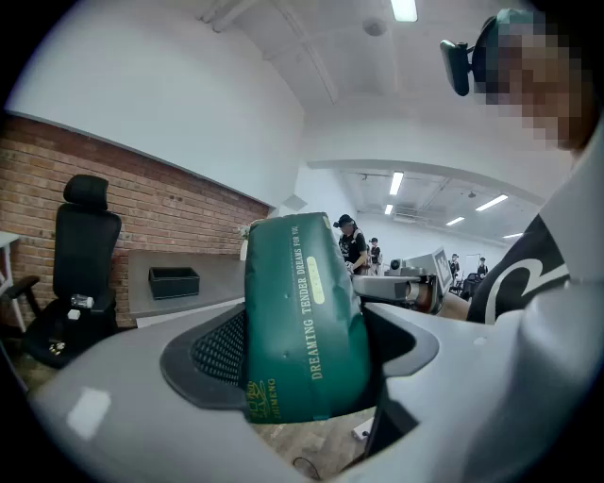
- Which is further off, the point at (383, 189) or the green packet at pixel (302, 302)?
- That would be the point at (383, 189).
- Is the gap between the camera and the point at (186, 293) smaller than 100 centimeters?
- Yes
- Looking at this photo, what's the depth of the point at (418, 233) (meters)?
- Somewhere near 4.721 meters.
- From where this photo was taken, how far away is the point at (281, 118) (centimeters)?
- Estimated at 142.0 centimeters.
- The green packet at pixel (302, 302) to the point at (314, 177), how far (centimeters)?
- About 215.2 centimeters apart.
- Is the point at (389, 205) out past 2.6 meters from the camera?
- Yes
